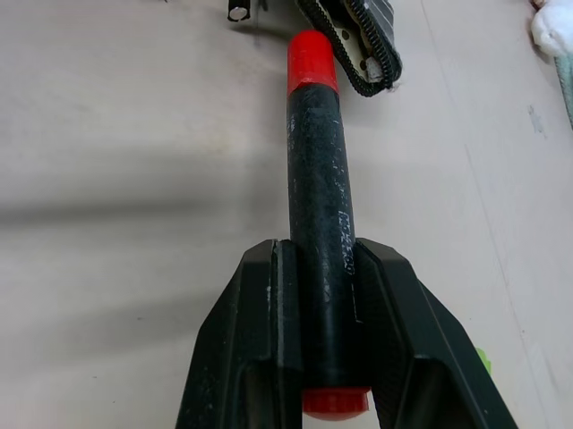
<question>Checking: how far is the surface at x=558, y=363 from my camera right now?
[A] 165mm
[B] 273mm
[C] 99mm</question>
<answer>B</answer>
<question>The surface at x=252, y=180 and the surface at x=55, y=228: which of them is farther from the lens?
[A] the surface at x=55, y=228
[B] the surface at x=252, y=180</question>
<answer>B</answer>
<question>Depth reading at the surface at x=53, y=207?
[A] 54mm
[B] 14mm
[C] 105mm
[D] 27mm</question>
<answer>C</answer>
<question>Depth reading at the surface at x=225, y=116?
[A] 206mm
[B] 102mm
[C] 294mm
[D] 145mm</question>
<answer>D</answer>
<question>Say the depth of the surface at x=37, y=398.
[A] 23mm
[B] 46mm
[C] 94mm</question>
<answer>C</answer>
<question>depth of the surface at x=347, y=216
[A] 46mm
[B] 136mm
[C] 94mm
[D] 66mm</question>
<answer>C</answer>
